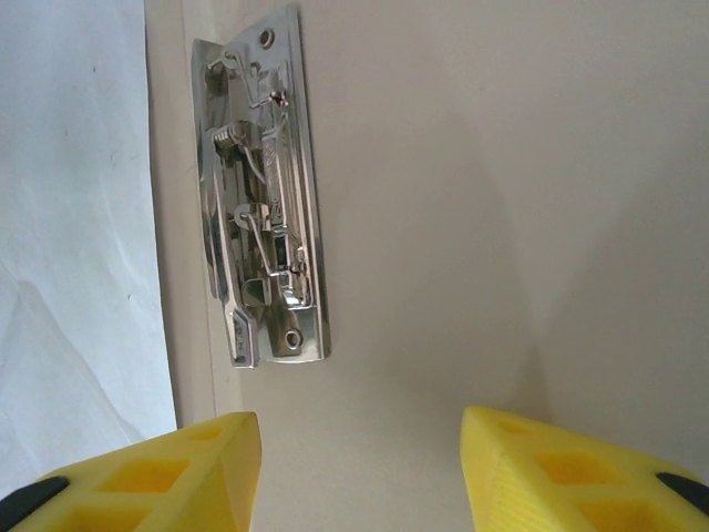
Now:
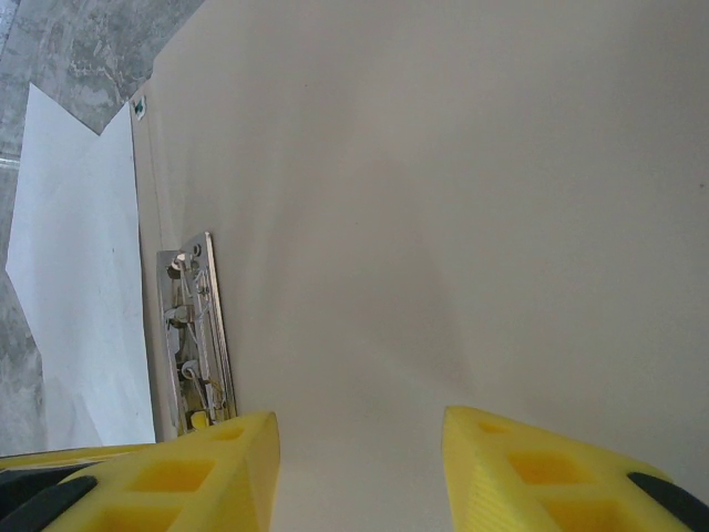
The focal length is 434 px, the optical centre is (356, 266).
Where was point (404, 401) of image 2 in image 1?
[505, 334]
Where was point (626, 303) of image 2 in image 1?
out of view
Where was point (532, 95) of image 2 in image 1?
out of view
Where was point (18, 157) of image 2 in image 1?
out of view
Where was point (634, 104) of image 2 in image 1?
out of view
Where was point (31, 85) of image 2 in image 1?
out of view
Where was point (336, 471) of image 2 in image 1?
[376, 400]
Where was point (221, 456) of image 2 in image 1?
on the gripper
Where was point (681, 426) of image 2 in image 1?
out of view
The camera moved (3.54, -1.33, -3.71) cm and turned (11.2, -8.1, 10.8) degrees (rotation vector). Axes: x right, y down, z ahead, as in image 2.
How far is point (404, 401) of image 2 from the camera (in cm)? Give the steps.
Same point in image 1: (505, 334)
Lens distortion: small
Without the rotation = (505, 334) rotated by (-11.2, 8.1, -10.8) degrees = (607, 393)
Parallax in x = 607 − 404 = 203 px
Pixels from centre = 607 − 356 = 251 px
Depth = (focal length × move right − pixels from centre × move ahead) ÷ parallax = (434 × 3.54 − 251 × (-3.71)) ÷ 203 = (1536.36 − (-931.21)) ÷ 203 = 2467.57 ÷ 203 = 12.2 cm
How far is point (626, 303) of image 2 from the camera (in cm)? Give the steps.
Same point in image 1: out of view, so can't triangulate
Estimated depth ≈ 8.7 cm
